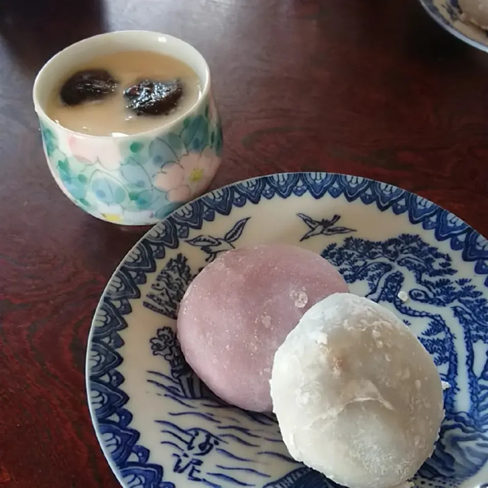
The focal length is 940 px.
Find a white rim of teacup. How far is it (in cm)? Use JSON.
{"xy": [119, 34], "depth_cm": 40.9}
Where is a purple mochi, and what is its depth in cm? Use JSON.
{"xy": [250, 316], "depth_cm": 34.8}
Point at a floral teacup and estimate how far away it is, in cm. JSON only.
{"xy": [133, 157], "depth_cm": 37.0}
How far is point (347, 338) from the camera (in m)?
0.321
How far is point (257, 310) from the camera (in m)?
0.350
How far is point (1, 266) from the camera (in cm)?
40.3
